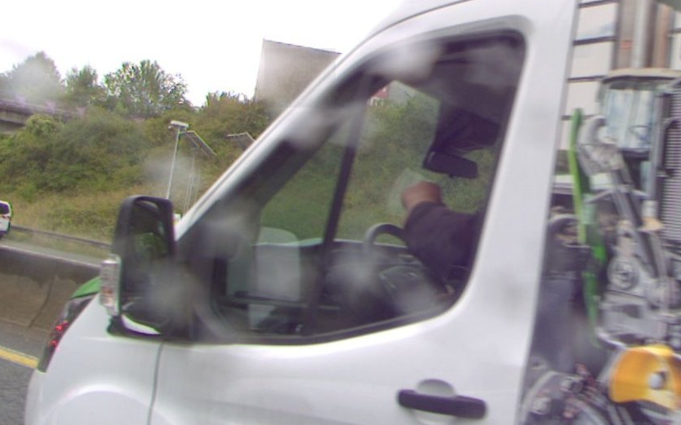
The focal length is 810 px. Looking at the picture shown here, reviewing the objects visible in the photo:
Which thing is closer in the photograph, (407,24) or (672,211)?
(672,211)

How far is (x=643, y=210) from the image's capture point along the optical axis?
133cm

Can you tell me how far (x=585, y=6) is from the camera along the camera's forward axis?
5.25ft

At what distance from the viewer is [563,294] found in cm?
151

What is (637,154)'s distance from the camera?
60.6 inches

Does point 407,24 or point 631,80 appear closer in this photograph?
point 631,80

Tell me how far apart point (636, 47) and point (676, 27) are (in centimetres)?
18

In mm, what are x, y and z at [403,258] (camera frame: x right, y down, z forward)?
(185, 125, 2248)

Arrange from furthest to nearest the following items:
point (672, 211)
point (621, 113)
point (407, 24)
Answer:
point (407, 24), point (621, 113), point (672, 211)

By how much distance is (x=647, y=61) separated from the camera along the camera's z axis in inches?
57.1

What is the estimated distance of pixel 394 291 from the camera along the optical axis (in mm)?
2235

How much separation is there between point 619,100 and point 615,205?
228 mm

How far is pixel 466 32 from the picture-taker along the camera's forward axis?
1.88 meters

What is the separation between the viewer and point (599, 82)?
4.88 feet

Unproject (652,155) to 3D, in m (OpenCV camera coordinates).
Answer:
(0.62, -0.11, 1.52)

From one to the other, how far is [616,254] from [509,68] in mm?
754

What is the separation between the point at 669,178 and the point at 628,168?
12 cm

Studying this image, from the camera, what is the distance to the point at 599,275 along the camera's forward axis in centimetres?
151

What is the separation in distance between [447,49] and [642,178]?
0.70 metres

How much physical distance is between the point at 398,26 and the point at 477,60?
0.21 meters

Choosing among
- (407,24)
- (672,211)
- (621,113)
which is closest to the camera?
(672,211)

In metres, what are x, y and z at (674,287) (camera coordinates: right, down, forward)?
(0.63, 0.14, 1.43)
